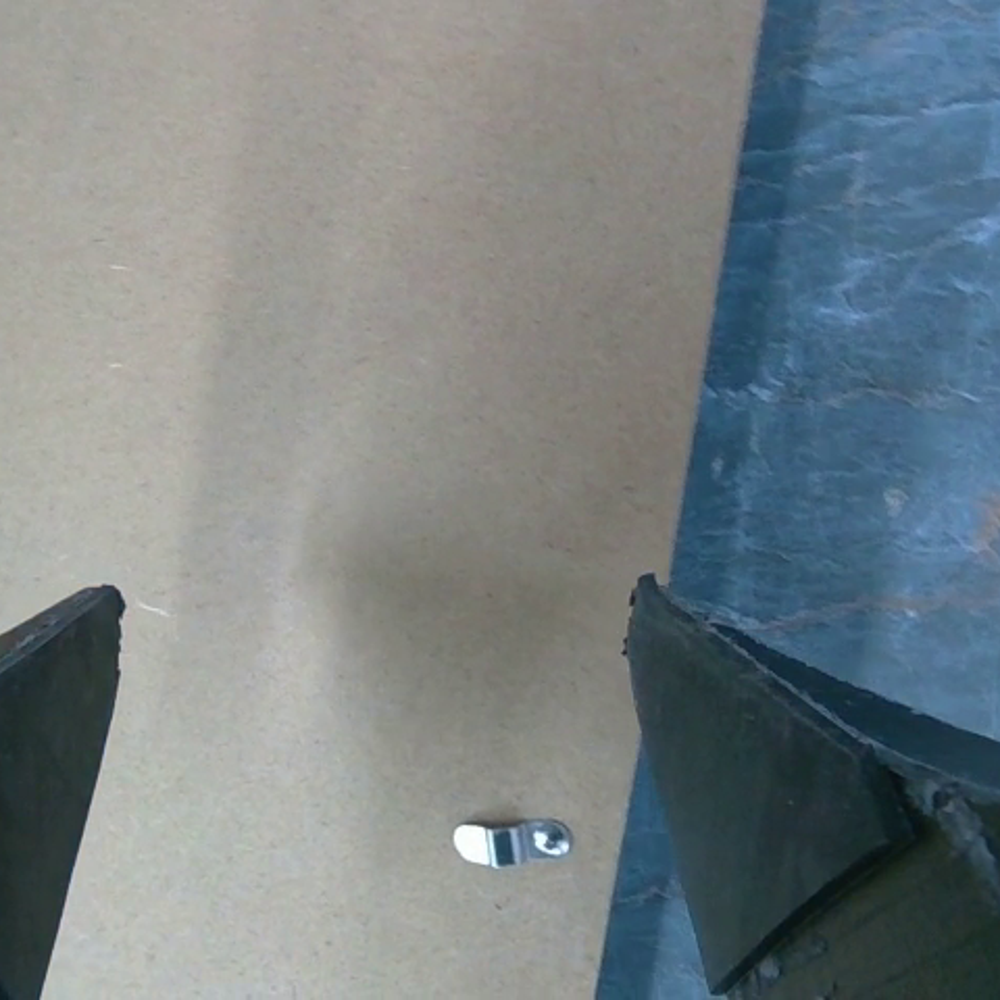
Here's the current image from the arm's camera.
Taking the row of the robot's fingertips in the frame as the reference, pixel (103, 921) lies below it.
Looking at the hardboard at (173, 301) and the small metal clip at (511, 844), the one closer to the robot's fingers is the small metal clip.
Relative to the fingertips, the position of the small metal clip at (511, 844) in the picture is lower.
